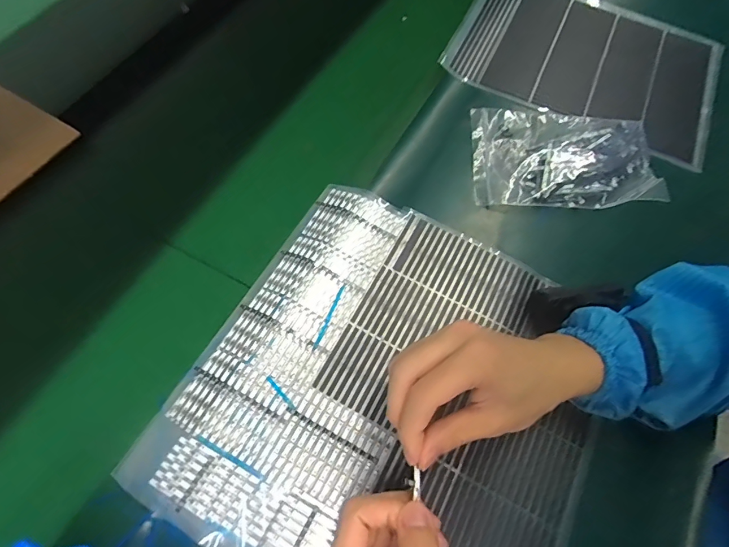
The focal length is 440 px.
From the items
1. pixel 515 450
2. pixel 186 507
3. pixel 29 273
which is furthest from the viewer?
pixel 29 273

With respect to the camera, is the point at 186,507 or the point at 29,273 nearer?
the point at 186,507

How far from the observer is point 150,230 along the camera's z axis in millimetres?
521

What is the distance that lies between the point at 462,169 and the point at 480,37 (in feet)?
0.640

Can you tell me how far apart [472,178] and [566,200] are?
9.4 centimetres

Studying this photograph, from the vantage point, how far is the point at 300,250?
402mm

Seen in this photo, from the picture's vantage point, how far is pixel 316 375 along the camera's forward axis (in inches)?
13.88

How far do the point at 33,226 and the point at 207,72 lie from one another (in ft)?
0.812

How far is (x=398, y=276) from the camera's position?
0.395 m

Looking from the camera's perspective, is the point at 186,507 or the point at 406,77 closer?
the point at 186,507

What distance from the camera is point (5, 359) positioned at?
44.8 centimetres

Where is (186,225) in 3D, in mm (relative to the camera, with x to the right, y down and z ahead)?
(-214, -57, 525)

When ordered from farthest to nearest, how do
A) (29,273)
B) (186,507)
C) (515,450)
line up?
(29,273) → (515,450) → (186,507)

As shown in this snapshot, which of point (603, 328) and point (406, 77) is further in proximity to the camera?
point (406, 77)

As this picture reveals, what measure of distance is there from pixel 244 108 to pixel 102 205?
0.196 m

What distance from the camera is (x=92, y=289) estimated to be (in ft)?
1.648

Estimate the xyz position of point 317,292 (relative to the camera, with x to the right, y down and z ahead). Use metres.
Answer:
(-0.041, 0.017, 0.382)

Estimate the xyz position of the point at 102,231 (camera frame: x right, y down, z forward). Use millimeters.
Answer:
(-300, -48, 501)

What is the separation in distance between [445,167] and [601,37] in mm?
318

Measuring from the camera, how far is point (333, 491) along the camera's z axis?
1.048 ft

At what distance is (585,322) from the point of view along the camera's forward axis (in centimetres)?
33.1

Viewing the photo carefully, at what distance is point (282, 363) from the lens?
355 millimetres

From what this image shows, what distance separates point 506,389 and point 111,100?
1.615 feet
